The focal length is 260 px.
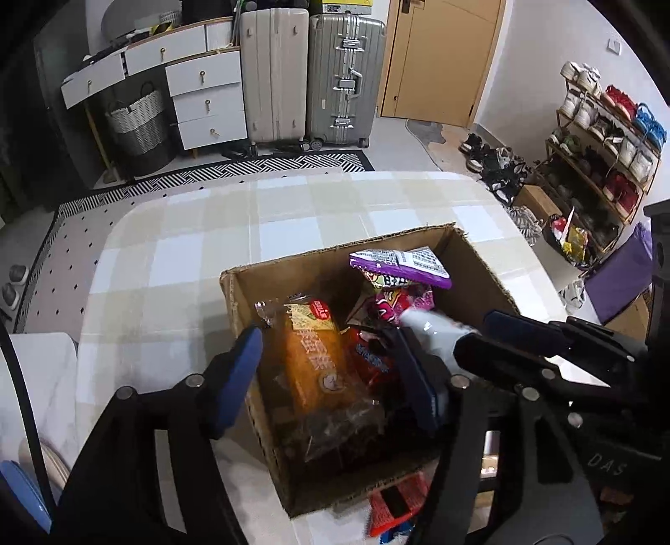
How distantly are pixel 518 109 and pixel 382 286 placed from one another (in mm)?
2607

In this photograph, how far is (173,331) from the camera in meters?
0.255

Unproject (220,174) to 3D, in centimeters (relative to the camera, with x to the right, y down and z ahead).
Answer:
(-60.0, -48.5, 127.5)

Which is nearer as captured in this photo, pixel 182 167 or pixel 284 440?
pixel 284 440

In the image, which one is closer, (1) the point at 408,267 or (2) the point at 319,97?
(1) the point at 408,267

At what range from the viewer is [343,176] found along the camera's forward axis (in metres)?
0.451

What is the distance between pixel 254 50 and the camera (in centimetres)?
91.0

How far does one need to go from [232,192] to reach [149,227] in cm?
15.7

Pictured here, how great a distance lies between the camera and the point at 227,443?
0.627 ft

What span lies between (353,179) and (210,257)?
278 millimetres

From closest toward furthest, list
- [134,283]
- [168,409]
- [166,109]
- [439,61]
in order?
[168,409], [134,283], [166,109], [439,61]

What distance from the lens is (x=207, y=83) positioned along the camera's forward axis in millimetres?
978

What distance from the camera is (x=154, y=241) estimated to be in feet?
1.089

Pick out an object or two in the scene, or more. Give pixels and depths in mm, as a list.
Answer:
- orange-wrapped cake (318,360): 184 mm

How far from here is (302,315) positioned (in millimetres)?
209

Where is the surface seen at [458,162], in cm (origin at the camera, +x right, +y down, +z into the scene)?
(94.2, -73.2, 161.6)

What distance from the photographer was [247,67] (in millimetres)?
983

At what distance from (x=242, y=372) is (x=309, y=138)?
159.5 centimetres
